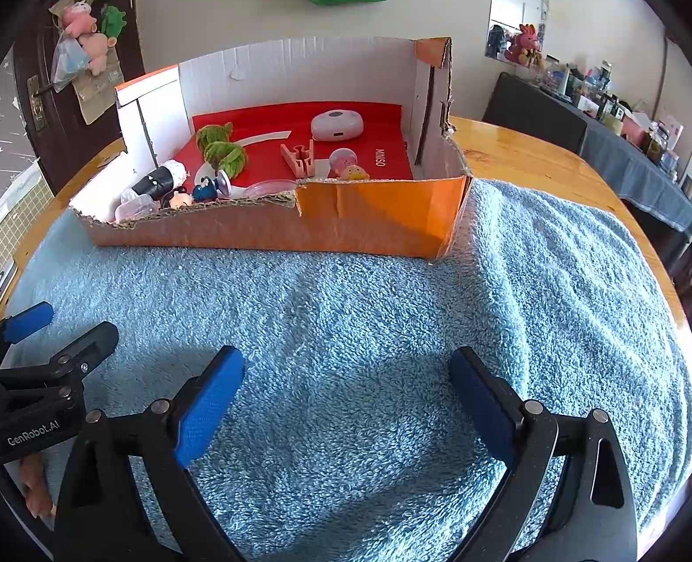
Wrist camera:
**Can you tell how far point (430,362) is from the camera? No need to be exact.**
96 millimeters.

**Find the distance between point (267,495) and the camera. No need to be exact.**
67 millimeters.

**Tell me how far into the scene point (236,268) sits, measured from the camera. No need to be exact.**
133 millimeters.

